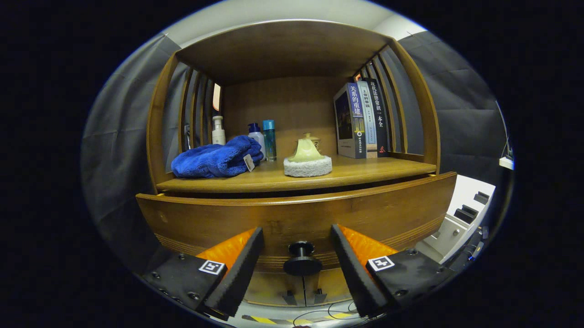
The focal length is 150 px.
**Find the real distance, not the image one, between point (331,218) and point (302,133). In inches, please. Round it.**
18in

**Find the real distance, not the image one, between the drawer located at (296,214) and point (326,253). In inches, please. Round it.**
3in

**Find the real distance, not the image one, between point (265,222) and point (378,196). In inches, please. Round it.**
5in

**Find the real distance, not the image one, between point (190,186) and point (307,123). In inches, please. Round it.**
18in

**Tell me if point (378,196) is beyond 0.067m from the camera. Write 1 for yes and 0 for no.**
1

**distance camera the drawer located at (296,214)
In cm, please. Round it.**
15cm

